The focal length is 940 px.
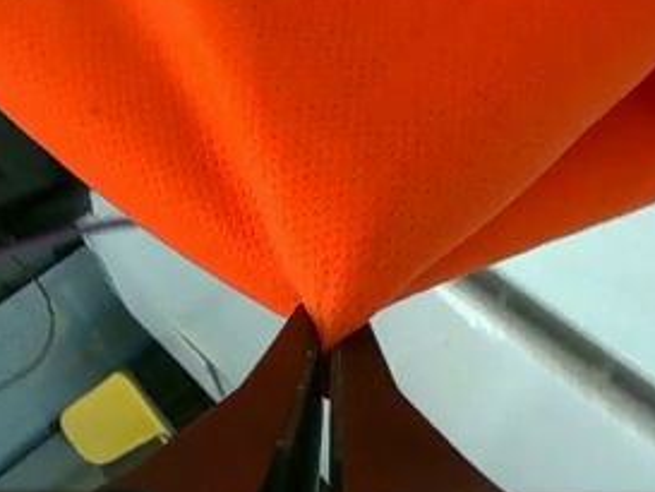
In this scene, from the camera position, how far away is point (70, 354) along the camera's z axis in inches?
186.07

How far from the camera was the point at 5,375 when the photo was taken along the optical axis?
441.2 cm

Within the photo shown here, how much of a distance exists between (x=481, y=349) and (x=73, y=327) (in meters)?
4.431

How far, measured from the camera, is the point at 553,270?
0.381 m

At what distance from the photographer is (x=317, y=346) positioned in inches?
4.85

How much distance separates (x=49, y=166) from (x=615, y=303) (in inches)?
14.87

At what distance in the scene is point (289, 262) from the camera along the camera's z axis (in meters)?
0.136

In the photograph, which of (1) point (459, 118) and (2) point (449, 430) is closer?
(1) point (459, 118)

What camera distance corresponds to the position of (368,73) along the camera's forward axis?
0.479 ft

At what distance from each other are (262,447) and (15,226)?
540 millimetres

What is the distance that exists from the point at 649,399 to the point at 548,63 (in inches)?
10.50

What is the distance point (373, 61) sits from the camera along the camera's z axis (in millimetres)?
147

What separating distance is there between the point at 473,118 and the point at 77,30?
6.8 centimetres

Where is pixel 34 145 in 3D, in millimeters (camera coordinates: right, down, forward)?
(-183, -64, 597)

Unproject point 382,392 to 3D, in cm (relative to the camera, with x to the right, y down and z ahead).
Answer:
(0.6, 1.6, 10.4)

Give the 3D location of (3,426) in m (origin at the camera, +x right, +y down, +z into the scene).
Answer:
(-1.559, 0.866, 4.638)

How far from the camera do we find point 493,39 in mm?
152

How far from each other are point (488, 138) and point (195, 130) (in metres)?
0.046

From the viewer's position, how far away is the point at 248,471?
82 millimetres

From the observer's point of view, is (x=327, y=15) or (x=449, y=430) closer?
(x=327, y=15)
